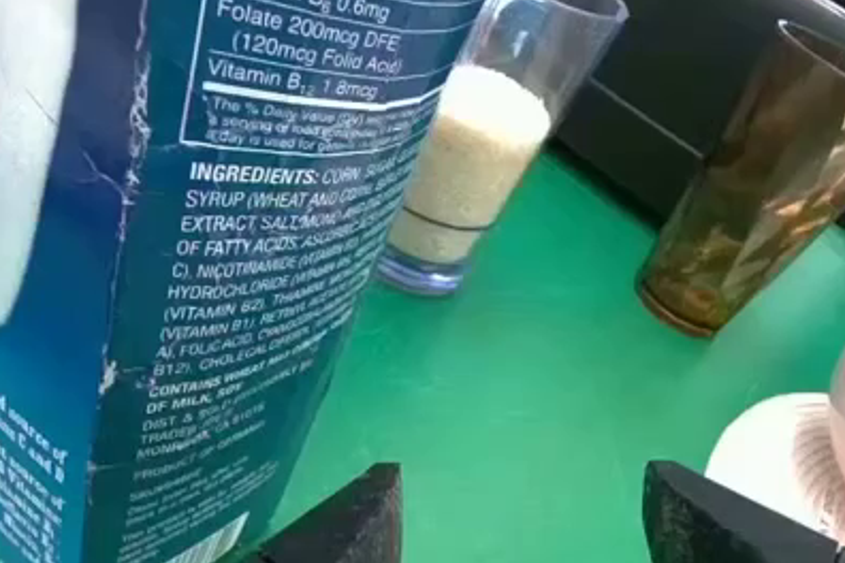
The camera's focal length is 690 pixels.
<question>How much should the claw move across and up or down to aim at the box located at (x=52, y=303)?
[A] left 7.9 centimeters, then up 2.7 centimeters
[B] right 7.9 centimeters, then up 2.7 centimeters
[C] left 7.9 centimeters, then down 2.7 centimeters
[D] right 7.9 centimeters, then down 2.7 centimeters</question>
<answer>A</answer>
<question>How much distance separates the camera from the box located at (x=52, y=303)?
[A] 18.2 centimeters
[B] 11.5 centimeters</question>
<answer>B</answer>
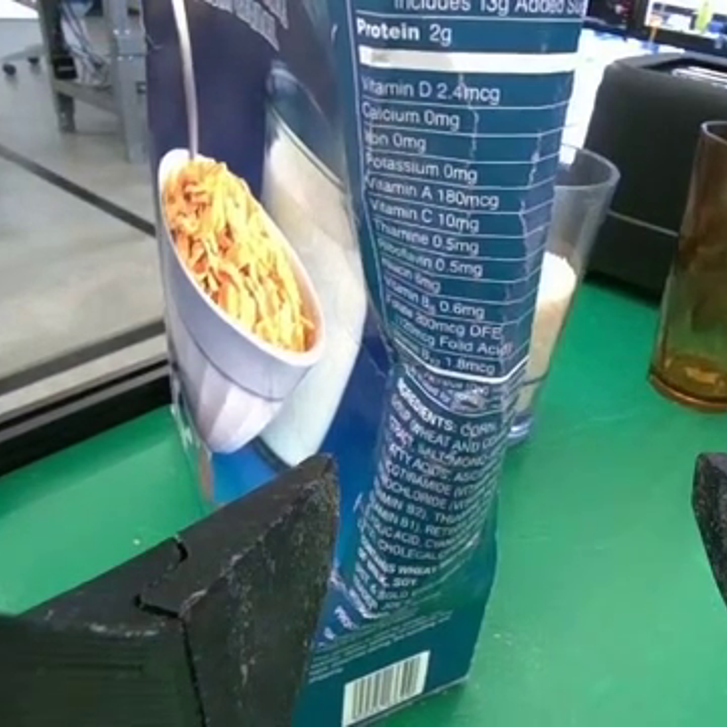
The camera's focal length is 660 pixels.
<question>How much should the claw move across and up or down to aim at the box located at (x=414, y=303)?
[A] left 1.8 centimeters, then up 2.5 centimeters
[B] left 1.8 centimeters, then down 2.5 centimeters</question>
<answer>A</answer>
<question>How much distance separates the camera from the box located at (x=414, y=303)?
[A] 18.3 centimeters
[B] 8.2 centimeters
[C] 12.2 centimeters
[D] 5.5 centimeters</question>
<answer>C</answer>
